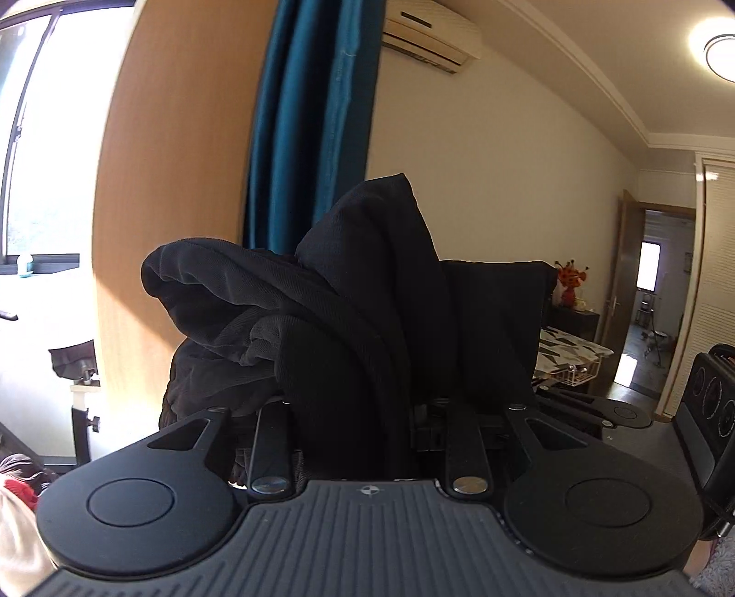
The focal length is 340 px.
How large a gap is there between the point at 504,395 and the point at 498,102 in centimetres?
191.1

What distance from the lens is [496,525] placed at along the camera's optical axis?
0.047 m

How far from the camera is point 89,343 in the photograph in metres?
0.675

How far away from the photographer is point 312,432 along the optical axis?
0.299 feet

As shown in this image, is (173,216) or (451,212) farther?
(451,212)

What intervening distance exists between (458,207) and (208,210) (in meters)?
1.255

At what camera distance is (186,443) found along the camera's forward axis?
2.87 inches

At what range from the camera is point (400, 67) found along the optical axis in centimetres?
125.2

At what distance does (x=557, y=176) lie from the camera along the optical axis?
6.107ft

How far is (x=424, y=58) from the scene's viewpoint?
1.265 metres

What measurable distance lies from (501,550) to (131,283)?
0.661 m

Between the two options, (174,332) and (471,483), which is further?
(174,332)

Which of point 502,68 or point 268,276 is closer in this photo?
point 268,276

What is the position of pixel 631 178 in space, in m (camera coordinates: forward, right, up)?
(2.427, 2.504, 1.211)

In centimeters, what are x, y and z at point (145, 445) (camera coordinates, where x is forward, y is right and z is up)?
(6.5, -5.4, -3.4)

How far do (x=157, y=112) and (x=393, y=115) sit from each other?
3.500 ft

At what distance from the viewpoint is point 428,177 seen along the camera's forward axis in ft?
4.724

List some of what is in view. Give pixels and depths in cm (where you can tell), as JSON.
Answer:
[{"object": "teal curtain", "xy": [312, 137], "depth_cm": 51.9}, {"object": "patterned table", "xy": [570, 353], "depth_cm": 155.0}, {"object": "air conditioner", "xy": [432, 41], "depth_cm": 117.3}, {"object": "wooden panel", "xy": [183, 160], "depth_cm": 51.1}, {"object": "black garment", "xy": [367, 294]}]
